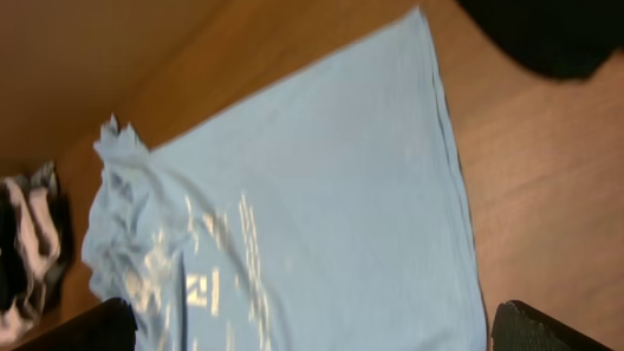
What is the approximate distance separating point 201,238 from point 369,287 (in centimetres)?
25.5

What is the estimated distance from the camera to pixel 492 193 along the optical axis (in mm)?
344

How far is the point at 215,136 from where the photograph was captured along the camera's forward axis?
553 millimetres

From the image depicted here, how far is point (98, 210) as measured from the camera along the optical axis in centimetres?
68.1

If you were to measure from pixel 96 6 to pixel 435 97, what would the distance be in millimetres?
475

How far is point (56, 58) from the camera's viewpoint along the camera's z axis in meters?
0.584

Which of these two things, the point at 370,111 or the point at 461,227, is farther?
the point at 370,111

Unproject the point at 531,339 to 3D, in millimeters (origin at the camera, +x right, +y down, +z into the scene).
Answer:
(46, 34, 79)

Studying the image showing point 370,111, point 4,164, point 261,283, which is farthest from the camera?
point 4,164

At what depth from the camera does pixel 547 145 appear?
0.327m

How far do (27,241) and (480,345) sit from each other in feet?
2.374

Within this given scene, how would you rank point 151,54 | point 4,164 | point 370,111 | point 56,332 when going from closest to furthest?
point 56,332, point 370,111, point 151,54, point 4,164

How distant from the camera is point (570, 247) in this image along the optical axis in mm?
306

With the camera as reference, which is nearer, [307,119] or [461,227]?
[461,227]

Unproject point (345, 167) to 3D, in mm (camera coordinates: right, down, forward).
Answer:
(38, -9, 430)

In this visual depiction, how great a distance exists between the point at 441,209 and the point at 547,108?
12.7 centimetres

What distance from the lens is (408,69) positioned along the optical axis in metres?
0.410

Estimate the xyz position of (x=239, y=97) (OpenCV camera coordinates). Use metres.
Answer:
(-0.102, -0.109, 0.540)

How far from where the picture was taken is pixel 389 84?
0.418 metres

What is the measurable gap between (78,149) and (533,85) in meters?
0.785

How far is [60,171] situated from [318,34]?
628mm

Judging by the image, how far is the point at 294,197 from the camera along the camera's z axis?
459 millimetres

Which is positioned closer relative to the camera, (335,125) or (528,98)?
(528,98)
